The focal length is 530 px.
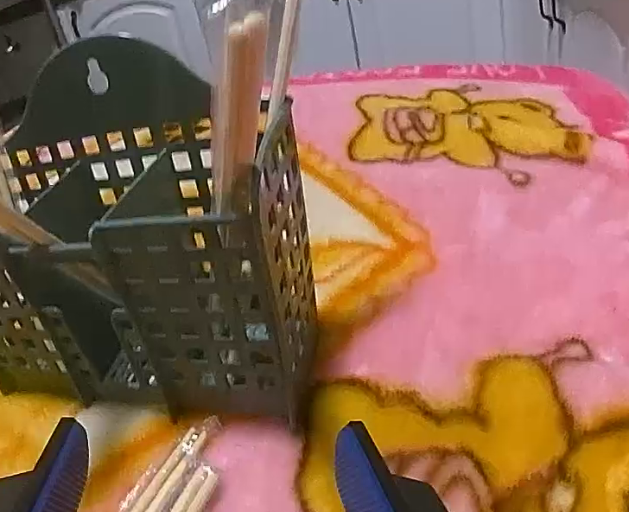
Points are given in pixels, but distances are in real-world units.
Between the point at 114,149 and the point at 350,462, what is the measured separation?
0.191 m

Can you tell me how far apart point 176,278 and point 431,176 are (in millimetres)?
248

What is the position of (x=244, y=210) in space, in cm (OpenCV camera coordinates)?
(-2.1, -1.4, 16.5)

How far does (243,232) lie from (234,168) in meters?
0.022

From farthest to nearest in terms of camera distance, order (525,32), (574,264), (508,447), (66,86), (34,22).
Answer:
1. (34,22)
2. (525,32)
3. (574,264)
4. (66,86)
5. (508,447)

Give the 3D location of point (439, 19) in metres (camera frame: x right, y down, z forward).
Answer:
(0.350, -0.618, 1.279)

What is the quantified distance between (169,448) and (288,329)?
0.258 ft

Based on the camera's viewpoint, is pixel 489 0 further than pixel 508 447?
Yes

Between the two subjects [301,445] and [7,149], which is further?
[7,149]

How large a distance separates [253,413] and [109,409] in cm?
7.5

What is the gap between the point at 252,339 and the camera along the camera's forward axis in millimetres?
199

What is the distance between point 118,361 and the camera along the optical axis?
0.246m

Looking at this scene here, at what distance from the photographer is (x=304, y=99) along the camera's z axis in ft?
1.807

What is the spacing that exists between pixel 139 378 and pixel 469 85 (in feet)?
1.517

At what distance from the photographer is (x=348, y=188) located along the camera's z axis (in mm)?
383

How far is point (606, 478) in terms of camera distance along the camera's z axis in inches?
7.07

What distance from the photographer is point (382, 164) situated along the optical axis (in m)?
0.408

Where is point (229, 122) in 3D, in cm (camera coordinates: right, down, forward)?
(-2.2, -3.6, 13.6)

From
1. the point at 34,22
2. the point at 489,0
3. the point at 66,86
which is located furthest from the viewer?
the point at 34,22

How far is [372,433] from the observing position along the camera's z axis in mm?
216

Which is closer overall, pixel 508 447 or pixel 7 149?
pixel 508 447

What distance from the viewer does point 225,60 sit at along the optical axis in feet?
0.390

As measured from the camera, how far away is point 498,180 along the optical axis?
1.206 feet
